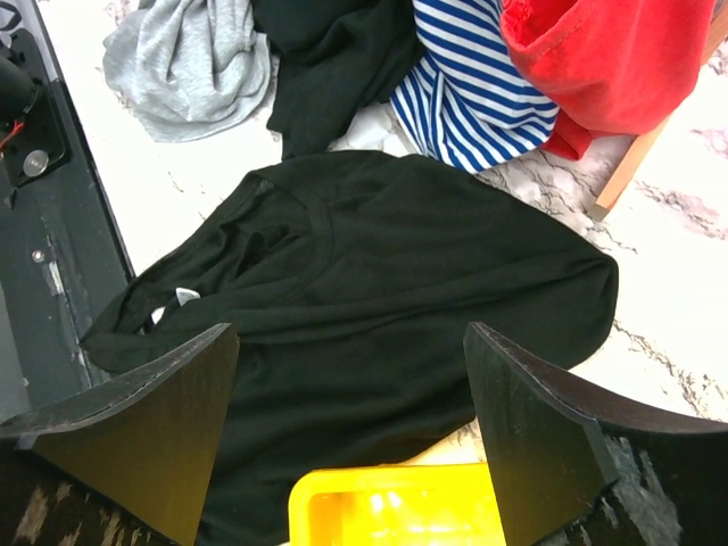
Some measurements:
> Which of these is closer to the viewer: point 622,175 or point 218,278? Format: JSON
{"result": "point 622,175"}
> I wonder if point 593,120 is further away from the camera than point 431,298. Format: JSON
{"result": false}
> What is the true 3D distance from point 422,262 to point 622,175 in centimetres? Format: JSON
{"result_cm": 14.8}
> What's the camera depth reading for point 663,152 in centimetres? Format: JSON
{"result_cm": 32.2}
